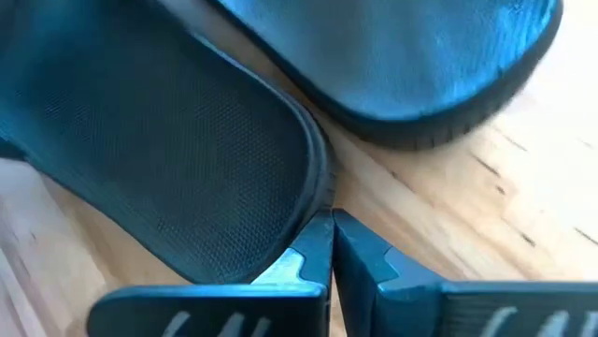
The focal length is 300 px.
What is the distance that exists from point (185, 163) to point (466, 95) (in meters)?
0.12

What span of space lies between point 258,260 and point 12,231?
163 millimetres

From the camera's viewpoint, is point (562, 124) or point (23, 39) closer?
point (562, 124)

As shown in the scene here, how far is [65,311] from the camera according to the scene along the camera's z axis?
0.15 meters

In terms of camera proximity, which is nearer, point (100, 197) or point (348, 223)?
point (348, 223)

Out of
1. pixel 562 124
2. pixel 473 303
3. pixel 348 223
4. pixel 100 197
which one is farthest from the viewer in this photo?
pixel 100 197

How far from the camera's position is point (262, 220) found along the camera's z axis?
0.13m

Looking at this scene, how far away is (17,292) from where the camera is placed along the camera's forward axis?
0.17m

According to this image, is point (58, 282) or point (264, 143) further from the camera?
point (58, 282)

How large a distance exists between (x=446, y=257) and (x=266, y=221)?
0.234 ft

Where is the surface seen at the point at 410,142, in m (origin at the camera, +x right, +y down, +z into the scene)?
(0.042, -0.010, 0.120)

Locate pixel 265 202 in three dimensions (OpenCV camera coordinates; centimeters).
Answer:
(-1.6, 1.4, 13.0)

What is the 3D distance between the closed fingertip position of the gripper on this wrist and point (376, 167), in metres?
0.03

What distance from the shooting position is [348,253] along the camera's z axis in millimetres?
78

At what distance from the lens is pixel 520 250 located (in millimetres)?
107

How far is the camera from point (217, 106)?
14.6 centimetres

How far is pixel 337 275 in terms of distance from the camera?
89 mm

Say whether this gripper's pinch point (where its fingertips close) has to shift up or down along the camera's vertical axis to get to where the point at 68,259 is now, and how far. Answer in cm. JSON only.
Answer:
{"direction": "down", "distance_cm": 3.1}

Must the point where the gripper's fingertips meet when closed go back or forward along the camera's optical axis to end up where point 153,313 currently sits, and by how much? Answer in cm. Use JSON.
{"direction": "back", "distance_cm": 7.4}

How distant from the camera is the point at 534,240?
0.349 ft

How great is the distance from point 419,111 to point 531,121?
45 mm

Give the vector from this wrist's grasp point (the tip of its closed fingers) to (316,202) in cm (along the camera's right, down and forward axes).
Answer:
(-0.6, -0.5, 1.5)

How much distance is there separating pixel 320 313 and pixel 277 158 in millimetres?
99

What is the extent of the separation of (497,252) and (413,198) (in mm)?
34

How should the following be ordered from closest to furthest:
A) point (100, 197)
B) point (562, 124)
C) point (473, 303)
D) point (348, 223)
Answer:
point (473, 303) → point (348, 223) → point (562, 124) → point (100, 197)

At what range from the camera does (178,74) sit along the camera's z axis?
0.15m

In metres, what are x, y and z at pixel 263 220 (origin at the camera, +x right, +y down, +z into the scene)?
(-0.017, 0.022, 0.128)
